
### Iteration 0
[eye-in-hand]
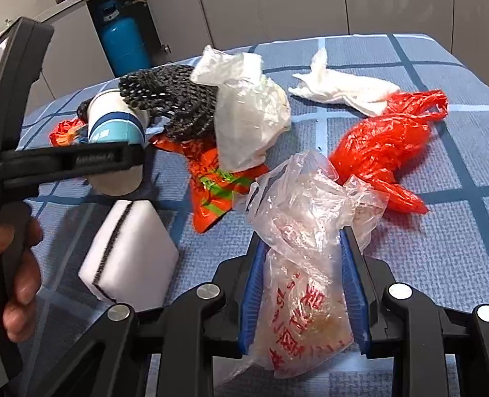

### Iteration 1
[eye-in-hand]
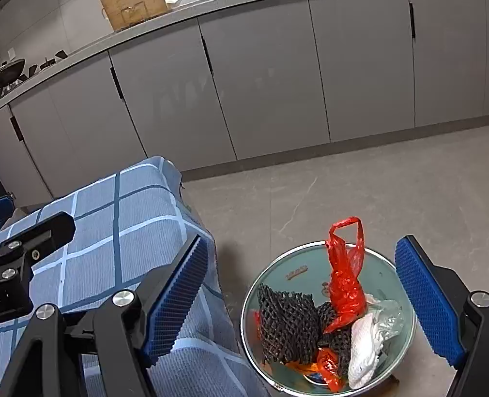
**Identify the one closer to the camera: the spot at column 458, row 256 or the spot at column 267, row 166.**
The spot at column 458, row 256.

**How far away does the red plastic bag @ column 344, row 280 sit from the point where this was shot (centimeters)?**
Roughly 36.3 cm.

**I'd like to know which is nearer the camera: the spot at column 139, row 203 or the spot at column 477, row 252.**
The spot at column 139, row 203.

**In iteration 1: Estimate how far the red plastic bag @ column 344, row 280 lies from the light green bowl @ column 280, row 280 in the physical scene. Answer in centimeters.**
Roughly 9.9 cm.

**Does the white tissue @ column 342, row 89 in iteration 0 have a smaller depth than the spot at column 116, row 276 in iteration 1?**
Yes.

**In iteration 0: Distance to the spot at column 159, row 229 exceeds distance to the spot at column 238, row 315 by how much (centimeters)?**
Roughly 10.1 cm.

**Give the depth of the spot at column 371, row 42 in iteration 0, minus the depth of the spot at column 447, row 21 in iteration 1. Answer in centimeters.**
-49.9 cm.

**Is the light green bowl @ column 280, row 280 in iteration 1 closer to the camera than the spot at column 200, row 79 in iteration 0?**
No.

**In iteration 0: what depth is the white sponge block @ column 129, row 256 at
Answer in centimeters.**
Roughly 14.9 cm.

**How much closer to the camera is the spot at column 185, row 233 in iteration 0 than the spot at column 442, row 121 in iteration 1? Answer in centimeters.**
92.0 cm.

